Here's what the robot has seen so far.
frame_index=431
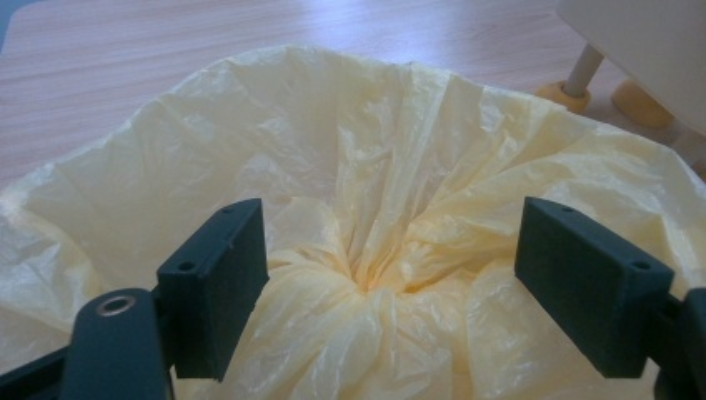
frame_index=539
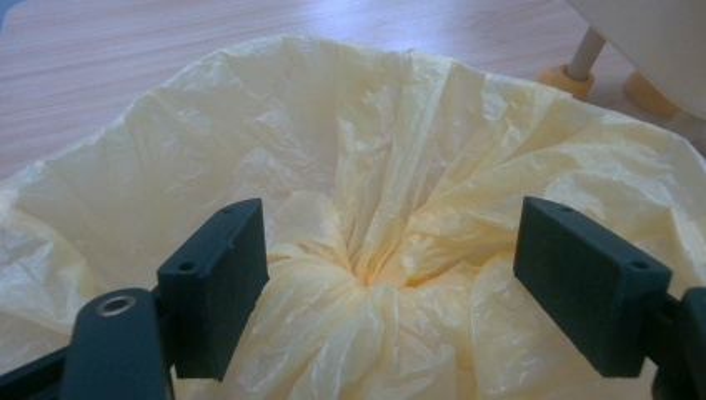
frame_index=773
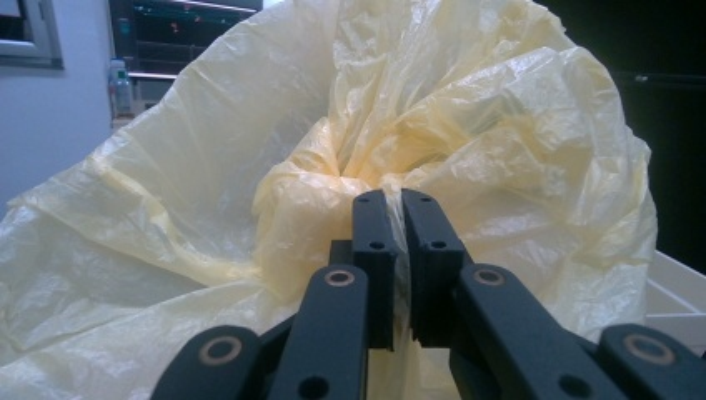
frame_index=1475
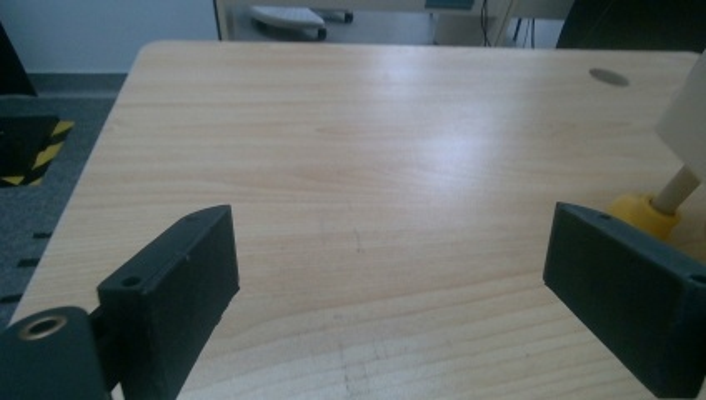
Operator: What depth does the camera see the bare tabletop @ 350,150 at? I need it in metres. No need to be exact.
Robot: 0.28
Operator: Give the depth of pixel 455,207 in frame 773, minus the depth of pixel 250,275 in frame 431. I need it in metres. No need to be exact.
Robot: 0.06
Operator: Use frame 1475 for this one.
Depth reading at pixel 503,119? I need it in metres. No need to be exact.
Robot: 0.35
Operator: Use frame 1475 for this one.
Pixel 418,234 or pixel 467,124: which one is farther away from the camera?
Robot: pixel 467,124
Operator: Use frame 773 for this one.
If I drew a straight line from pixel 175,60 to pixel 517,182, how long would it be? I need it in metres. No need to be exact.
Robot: 1.80
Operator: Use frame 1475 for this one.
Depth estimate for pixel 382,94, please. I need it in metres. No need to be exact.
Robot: 0.35
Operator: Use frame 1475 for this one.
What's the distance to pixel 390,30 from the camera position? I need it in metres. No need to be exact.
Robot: 2.04
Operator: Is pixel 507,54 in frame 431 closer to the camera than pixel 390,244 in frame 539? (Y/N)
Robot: N
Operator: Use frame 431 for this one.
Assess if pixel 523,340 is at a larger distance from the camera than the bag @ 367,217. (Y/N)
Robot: N
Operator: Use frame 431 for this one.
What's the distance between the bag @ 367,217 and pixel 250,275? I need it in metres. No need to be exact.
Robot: 0.08
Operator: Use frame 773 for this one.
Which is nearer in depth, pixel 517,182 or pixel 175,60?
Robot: pixel 517,182
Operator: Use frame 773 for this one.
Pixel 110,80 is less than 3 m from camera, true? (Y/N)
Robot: Y
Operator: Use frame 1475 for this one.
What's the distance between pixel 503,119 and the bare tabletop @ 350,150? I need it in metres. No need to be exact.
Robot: 0.17
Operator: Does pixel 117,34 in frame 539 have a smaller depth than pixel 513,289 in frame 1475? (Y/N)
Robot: N
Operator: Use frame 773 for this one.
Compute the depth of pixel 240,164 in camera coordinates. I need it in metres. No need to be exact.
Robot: 0.20
